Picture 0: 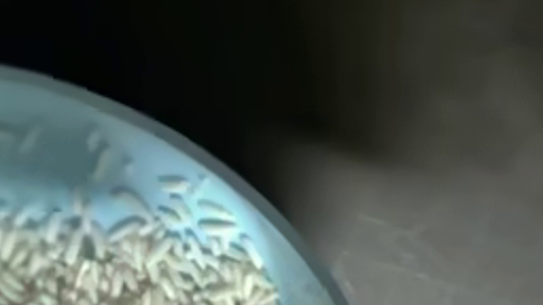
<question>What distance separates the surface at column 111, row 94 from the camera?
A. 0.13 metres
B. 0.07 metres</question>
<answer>A</answer>
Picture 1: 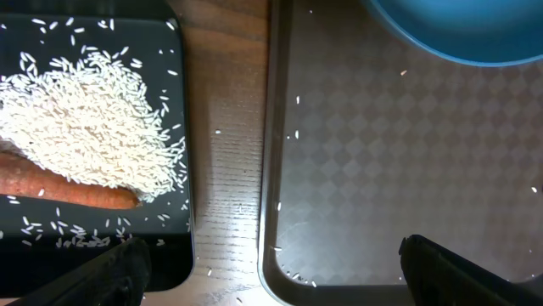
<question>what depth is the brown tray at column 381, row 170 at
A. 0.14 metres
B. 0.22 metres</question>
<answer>B</answer>
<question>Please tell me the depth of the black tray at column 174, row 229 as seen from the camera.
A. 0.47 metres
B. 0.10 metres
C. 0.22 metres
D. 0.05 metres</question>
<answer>C</answer>
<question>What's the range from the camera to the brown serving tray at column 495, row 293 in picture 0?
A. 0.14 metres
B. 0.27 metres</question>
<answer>A</answer>
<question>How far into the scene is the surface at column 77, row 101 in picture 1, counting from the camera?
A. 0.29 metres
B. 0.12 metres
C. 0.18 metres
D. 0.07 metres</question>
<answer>C</answer>
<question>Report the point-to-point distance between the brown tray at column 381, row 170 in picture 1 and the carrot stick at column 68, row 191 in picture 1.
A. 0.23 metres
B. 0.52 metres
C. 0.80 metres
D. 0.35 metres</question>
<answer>A</answer>
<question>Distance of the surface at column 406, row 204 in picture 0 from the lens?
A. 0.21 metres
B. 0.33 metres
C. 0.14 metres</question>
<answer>C</answer>
